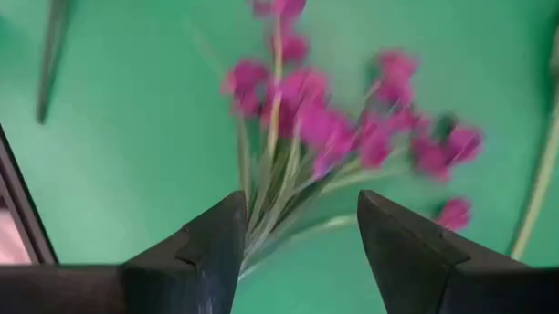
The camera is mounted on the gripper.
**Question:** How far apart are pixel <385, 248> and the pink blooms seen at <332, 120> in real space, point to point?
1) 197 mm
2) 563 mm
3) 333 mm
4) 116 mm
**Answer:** 4) 116 mm

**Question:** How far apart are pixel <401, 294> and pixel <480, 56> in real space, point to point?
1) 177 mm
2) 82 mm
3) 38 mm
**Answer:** 1) 177 mm

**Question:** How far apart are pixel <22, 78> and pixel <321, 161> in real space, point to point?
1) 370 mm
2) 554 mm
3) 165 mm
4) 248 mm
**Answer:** 4) 248 mm

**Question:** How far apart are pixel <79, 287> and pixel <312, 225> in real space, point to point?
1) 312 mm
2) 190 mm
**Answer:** 2) 190 mm

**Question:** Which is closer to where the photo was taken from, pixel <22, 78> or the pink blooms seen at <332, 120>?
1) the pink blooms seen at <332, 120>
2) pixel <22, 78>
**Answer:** 1) the pink blooms seen at <332, 120>

